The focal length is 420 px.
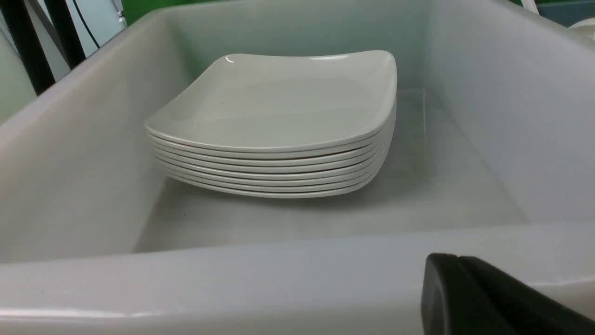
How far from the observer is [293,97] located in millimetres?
473

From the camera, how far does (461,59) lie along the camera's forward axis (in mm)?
463

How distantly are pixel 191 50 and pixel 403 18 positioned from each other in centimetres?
28.7

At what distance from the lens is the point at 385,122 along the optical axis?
35.5 centimetres

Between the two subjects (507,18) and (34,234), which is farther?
(507,18)

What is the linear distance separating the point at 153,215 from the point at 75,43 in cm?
79.8

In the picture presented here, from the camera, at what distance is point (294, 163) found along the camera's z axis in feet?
1.148

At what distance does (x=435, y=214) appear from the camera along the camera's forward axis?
0.365 metres

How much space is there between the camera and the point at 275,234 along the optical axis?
0.364 metres

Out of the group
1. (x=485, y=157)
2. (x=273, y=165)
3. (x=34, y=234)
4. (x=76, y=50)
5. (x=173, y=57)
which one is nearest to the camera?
(x=34, y=234)

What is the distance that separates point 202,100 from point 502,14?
12.36 inches

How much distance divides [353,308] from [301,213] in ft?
0.787

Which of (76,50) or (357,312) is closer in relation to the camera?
(357,312)

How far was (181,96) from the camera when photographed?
1.545 feet

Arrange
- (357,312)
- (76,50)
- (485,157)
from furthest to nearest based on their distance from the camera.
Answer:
(76,50) → (485,157) → (357,312)

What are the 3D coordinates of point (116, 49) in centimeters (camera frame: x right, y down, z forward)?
(-17.8, -12.1, 41.2)

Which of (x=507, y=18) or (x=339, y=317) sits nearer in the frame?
(x=339, y=317)

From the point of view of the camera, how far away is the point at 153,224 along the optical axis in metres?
0.394

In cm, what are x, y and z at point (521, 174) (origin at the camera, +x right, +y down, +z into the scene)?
(18.6, 0.2, 35.2)

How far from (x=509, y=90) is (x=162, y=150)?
1.021 ft

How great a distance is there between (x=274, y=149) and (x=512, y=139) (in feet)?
0.675

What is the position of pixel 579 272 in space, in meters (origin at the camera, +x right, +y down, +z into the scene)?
(0.096, 0.034, 0.144)

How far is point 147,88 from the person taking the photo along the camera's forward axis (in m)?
0.452
